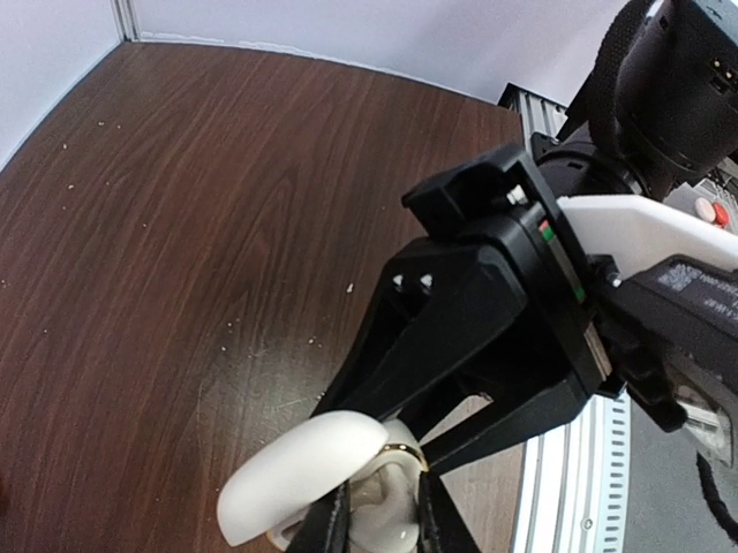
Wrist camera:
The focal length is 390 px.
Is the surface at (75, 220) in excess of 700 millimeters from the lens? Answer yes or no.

no

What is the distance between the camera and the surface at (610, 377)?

124 millimeters

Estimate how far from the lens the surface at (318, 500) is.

77 millimeters

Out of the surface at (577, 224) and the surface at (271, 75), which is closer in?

the surface at (577, 224)

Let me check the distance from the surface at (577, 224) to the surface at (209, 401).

289 millimeters

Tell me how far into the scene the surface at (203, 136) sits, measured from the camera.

410 millimeters

